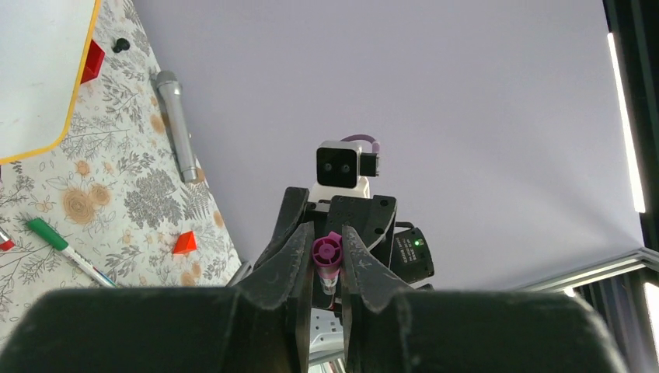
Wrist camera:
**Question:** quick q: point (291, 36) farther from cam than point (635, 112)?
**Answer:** no

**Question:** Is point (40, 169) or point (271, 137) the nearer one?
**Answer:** point (40, 169)

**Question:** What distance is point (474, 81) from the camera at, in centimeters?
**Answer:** 74.7

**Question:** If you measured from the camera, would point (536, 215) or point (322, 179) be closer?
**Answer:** point (322, 179)

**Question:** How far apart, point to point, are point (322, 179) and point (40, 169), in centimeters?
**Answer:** 31.1

